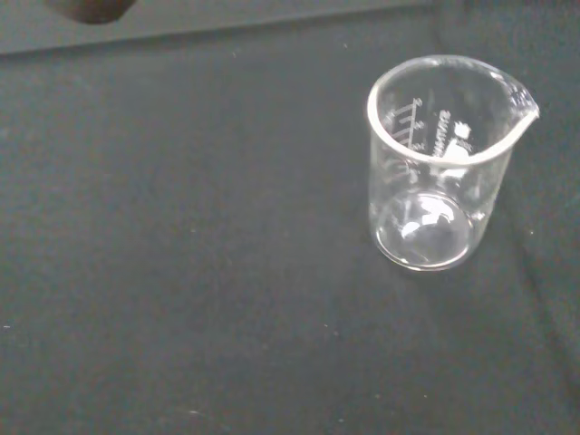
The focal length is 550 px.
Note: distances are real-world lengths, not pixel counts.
**For the log: distance between point (20, 344) and point (467, 162)? Tell me briefly.**
Just about 9.8 in.

**does point (106, 120) sit closer to the lens than point (546, 373) does**
no

**Point (365, 36): more than 8 in from the lens or not?**
yes

**Point (253, 184) is how far from the camera? Tell me briefly.**
It's about 14.0 in away.

**How big is the depth gap between point (20, 344) and point (467, 162)? Tell me briefly.**
Close to 2.7 in.

**What's the spatial distance between point (253, 184) and point (546, 373)? Tell me briefly.**
About 7.7 in.

